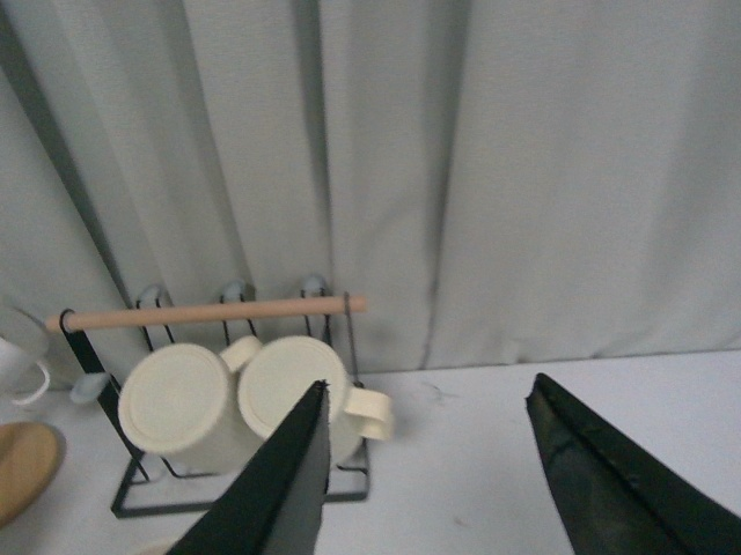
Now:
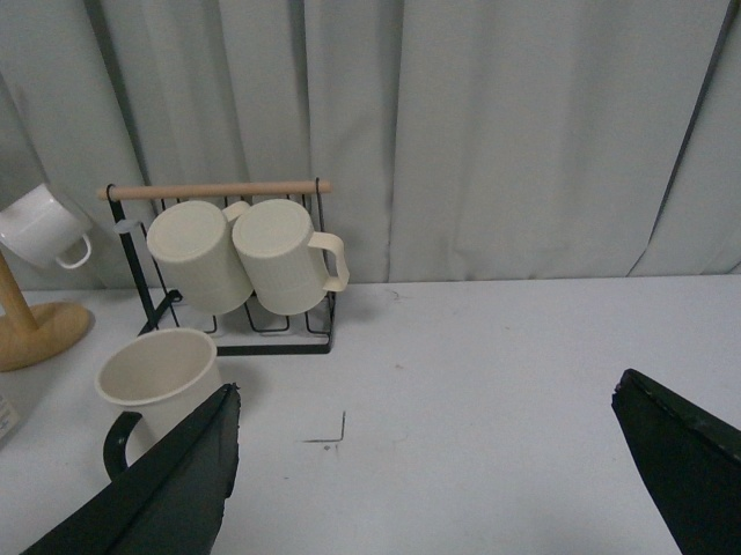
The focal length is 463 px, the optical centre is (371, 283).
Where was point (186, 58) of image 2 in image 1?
[156, 137]
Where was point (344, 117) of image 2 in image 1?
[377, 201]
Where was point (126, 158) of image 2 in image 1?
[87, 259]
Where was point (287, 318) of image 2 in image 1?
hidden
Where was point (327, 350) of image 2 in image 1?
[364, 497]
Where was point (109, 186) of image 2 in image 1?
[64, 313]
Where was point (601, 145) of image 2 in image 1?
[713, 219]
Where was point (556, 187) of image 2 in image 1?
[646, 268]
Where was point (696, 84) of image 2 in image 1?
out of view
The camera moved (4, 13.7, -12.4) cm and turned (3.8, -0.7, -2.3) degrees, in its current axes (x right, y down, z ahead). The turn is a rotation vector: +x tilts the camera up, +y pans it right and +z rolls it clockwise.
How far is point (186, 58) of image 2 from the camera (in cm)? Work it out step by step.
Match in image 1: (156, 137)
Lens distortion: small
Without the rotation = (156, 137) rotated by (-3.8, 0.7, 2.3) degrees = (172, 163)
Shift in y = 163 - 58 = 105 px
Pixels from centre = 163 - 283 = -120 px
Depth = (focal length * move down - pixels from centre * move ahead) / shift = (463 * 13.7 - (-120) * (-12.4)) / 105 = (6343.1 - 1488) / 105 = 4855.1 / 105 = 46.2 cm
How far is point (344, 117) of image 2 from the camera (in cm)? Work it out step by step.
Match in image 1: (377, 201)
Lens distortion: small
Without the rotation = (377, 201) rotated by (-3.8, 0.7, 2.3) degrees = (385, 233)
Shift in y = 233 - 117 = 116 px
Pixels from centre = 233 - 283 = -50 px
Depth = (focal length * move down - pixels from centre * move ahead) / shift = (463 * 13.7 - (-50) * (-12.4)) / 116 = (6343.1 - 620) / 116 = 5723.1 / 116 = 49.3 cm
